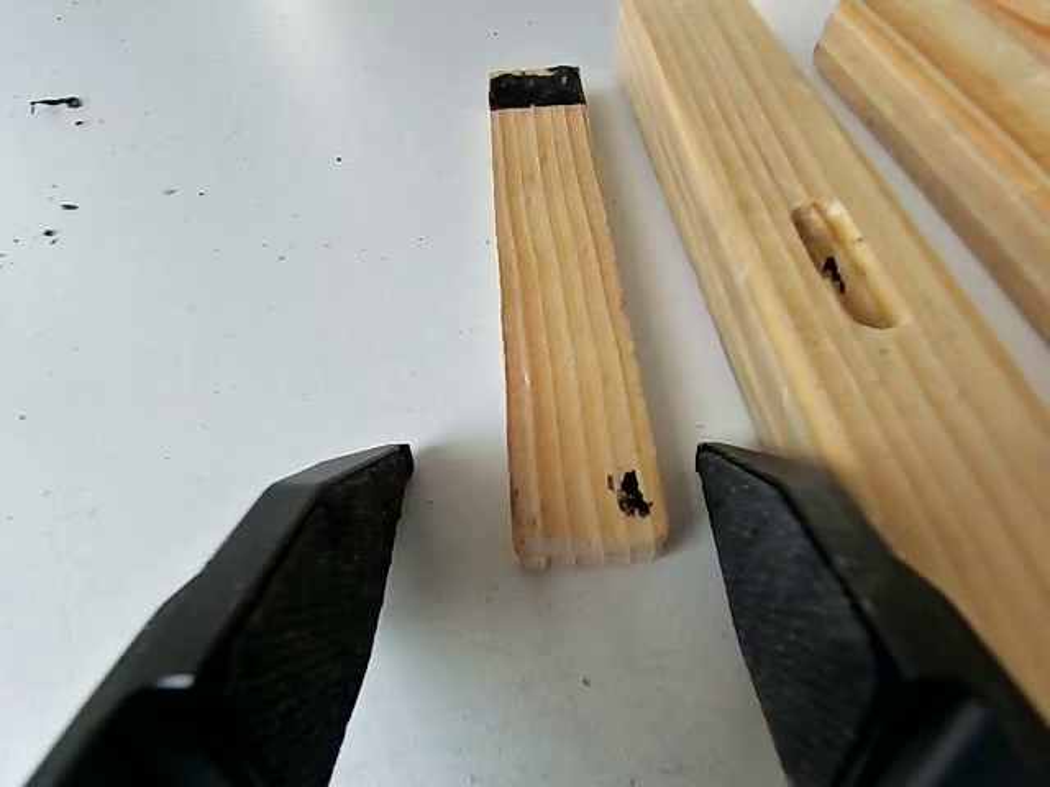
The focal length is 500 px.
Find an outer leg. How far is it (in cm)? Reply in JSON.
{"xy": [788, 246], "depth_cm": 9.8}
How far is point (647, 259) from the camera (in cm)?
11.9
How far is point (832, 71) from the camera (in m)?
0.147
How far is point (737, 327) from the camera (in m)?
0.102
